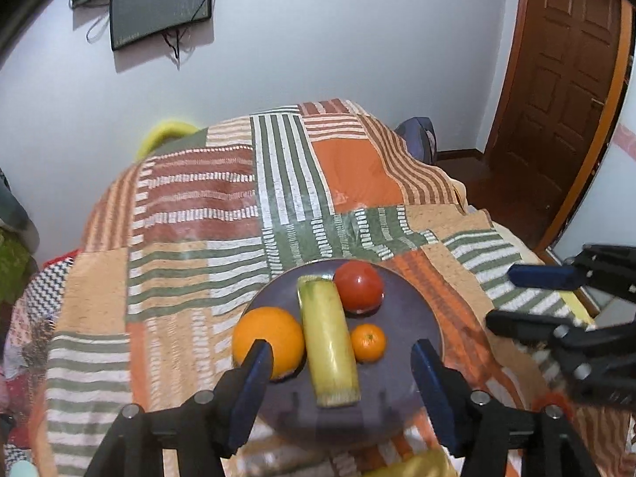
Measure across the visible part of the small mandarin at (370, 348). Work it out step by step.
Actual size ≈ 3.4 cm
Edge pixels: (365, 324), (373, 362)
Apparent size = √((373 - 365)² + (362 - 324)²) = 39 px
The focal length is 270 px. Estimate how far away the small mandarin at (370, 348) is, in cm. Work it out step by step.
Depth = focal length · actual size / apparent size = 270 · 3.4 / 39 = 23.5 cm
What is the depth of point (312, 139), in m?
0.45
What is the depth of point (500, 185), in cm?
161.8
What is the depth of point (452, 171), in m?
1.63
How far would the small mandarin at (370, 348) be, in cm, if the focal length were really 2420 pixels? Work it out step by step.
Depth = focal length · actual size / apparent size = 2420 · 3.4 / 39 = 211.0 cm
